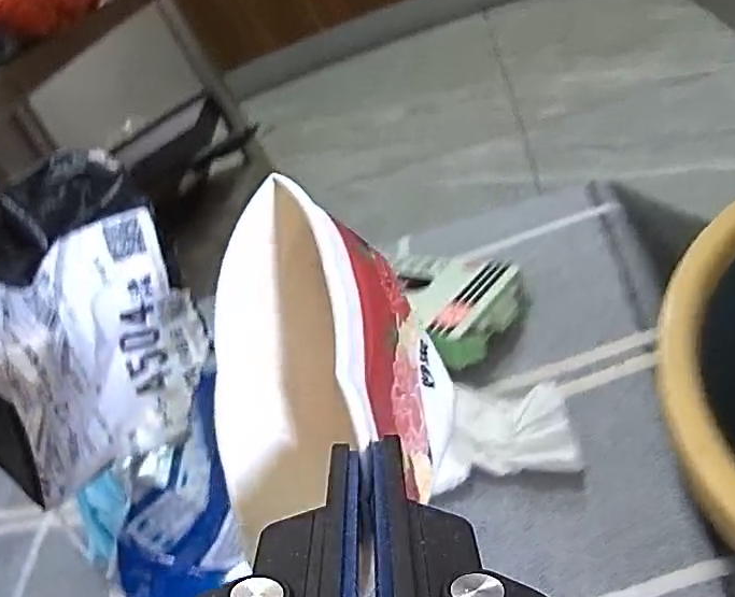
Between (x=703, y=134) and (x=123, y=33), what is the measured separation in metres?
1.253

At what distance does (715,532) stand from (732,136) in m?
0.738

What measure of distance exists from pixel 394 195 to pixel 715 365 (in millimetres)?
780

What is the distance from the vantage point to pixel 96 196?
0.192 meters

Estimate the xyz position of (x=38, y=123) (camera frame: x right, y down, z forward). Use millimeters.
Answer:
(-581, -310, 1041)

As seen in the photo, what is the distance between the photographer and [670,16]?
114.6 cm

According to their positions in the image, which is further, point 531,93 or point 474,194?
point 531,93

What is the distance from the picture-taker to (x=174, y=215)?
973 mm

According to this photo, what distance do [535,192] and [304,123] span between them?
2.369ft

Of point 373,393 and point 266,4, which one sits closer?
point 373,393

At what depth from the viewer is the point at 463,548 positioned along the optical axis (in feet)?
0.302

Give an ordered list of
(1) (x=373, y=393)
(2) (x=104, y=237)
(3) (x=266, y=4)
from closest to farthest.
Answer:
1. (1) (x=373, y=393)
2. (2) (x=104, y=237)
3. (3) (x=266, y=4)

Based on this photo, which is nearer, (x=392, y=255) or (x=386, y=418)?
(x=386, y=418)

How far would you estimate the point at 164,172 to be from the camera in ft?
3.041

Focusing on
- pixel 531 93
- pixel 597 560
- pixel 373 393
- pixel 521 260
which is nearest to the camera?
pixel 373 393

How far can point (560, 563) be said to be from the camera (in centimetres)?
24.0

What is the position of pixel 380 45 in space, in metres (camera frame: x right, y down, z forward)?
(0.034, -0.665, 1.661)

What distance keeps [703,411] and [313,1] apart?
1624 millimetres

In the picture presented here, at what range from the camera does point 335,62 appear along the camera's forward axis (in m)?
1.700

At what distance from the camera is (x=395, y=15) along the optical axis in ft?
5.266

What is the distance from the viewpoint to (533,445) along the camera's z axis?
28.1 cm

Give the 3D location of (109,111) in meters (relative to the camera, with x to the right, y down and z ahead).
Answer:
(-0.536, -0.389, 1.268)

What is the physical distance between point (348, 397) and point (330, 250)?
3.2 centimetres
